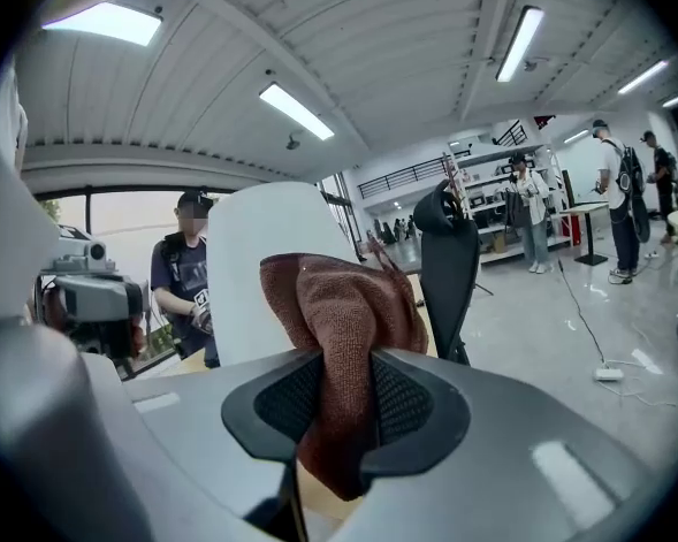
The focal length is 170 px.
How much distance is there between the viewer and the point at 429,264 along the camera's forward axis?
2.299 feet

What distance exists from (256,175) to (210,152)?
1.00m

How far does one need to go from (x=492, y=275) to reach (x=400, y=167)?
493.5cm

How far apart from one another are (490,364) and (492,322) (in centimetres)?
55.0

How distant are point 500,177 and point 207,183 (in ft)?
15.41

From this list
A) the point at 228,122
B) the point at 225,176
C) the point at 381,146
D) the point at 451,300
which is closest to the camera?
the point at 451,300

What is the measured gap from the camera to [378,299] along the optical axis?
0.12 metres

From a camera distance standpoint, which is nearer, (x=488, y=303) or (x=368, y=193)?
(x=488, y=303)

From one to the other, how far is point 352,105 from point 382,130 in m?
1.05

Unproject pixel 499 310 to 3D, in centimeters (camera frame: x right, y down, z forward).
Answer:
(166.4, 43.3, 140.6)

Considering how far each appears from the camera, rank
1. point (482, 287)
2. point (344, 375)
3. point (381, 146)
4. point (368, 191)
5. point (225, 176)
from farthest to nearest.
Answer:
point (368, 191) → point (381, 146) → point (225, 176) → point (482, 287) → point (344, 375)

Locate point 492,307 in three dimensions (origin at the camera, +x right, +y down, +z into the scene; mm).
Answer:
(1649, 421, 1494)

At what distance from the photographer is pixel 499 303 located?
1.50 metres

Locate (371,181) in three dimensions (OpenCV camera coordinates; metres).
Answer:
(1.143, -3.215, 5.708)

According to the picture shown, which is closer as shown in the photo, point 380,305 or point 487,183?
point 380,305

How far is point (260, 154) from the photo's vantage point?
2504mm

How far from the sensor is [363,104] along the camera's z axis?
1858mm

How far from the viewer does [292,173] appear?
3.61m

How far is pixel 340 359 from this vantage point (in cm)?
9.7

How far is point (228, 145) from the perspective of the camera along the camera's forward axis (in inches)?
77.18

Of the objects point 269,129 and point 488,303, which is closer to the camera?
point 488,303

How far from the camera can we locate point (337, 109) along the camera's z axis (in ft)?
5.60

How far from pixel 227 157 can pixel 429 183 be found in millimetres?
5976
